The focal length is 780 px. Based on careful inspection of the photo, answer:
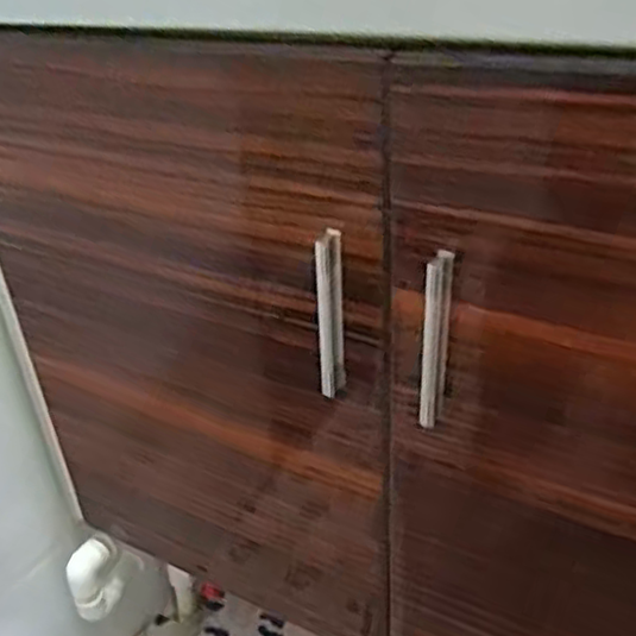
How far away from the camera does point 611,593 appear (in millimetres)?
951

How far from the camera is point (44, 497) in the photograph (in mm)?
777

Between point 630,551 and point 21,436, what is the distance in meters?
0.717

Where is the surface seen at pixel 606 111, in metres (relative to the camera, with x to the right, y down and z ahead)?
(0.135, -0.096, 0.402)

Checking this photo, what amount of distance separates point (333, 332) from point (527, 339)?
0.111m

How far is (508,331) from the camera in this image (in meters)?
0.469

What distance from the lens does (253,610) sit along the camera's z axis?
1.043 metres

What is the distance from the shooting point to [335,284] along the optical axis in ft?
1.523

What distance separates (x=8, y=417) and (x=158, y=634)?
0.453 metres

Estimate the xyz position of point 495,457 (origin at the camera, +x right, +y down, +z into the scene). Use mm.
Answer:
(119, 95, 538)

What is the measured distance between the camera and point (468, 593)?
0.997 meters

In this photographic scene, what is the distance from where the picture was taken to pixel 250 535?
3.798ft

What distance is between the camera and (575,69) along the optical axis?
395 millimetres

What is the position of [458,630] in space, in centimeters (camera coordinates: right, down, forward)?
(17.7, 39.7, 97.7)

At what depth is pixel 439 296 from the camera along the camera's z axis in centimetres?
42.9
